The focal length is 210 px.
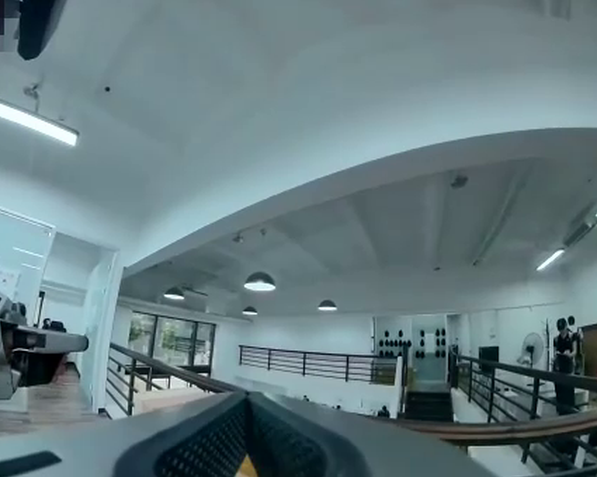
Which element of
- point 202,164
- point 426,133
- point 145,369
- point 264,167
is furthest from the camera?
point 145,369

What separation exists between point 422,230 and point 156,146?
487.9cm

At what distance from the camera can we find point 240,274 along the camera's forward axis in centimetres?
627.0

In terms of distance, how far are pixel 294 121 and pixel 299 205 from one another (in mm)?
680

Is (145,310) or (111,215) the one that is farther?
(145,310)

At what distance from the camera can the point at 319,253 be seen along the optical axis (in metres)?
5.287

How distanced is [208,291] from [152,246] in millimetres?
3594

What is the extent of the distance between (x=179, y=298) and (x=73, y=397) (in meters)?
3.106

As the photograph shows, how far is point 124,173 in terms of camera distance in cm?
258.0

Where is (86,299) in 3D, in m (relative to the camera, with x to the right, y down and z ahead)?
(-4.741, 1.156, 3.169)

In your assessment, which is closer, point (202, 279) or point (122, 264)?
point (122, 264)

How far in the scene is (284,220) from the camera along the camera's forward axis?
407.5 centimetres

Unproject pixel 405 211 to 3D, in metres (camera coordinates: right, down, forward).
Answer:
(1.912, -0.531, 3.827)

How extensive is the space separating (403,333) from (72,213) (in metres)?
8.918

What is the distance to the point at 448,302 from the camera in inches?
204.87

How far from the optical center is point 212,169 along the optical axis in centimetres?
195.5

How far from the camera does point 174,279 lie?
548.6cm

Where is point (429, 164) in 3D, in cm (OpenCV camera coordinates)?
(67.2, -39.3, 106.1)

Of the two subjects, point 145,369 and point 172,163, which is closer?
point 172,163

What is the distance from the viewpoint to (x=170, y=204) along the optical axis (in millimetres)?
2247

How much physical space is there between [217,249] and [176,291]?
1.452 metres

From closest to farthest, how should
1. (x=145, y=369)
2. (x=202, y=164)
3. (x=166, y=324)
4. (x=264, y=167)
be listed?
(x=264, y=167)
(x=202, y=164)
(x=145, y=369)
(x=166, y=324)

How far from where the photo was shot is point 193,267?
5.655 metres
